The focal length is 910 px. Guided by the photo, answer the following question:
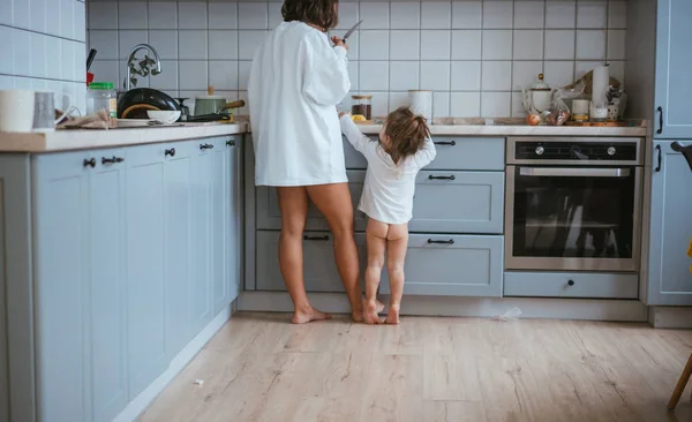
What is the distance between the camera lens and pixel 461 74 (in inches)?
179

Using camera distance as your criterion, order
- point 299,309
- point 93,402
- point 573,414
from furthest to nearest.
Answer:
point 299,309, point 573,414, point 93,402

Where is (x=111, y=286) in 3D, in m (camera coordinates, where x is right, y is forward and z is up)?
(-0.61, 2.34, -0.19)

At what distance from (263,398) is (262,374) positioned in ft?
0.93

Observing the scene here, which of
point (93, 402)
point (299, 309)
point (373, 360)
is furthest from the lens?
point (299, 309)

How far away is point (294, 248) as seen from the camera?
4020mm

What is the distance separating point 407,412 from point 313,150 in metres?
1.36

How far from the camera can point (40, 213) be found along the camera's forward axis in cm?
191

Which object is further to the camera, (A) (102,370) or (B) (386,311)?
(B) (386,311)

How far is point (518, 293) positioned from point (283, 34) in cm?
156

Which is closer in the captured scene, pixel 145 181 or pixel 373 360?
pixel 145 181

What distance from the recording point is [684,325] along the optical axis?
13.2 ft

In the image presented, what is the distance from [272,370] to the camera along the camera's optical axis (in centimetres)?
327

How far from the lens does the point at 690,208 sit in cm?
394

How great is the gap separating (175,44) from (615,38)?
2.20 metres

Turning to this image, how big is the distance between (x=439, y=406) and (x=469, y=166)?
1.46 m

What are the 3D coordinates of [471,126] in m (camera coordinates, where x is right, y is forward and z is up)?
(0.55, 4.00, 0.37)

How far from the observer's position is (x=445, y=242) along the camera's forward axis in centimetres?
410

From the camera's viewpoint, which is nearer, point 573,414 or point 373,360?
point 573,414

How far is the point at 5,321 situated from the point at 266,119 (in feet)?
6.63

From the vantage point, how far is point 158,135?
2.68 meters

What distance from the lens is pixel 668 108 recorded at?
3.90 metres

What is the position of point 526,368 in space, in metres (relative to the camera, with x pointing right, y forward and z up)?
(0.66, 3.32, -0.58)
